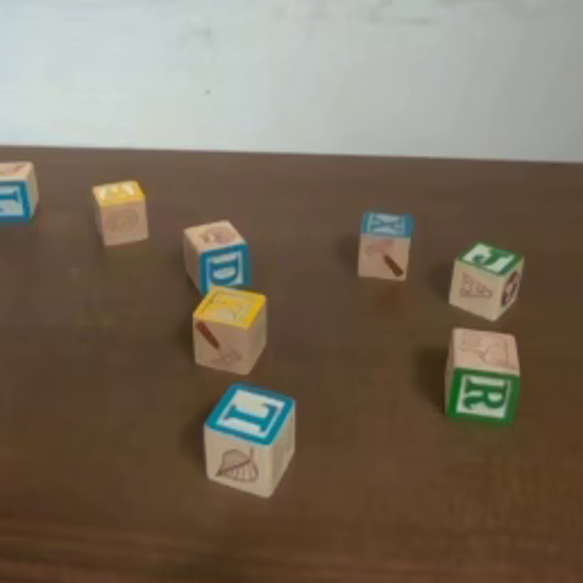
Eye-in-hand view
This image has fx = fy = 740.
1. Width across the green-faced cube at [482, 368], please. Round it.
3 cm
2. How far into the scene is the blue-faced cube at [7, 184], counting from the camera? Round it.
51 cm
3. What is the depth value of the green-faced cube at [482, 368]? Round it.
34 cm
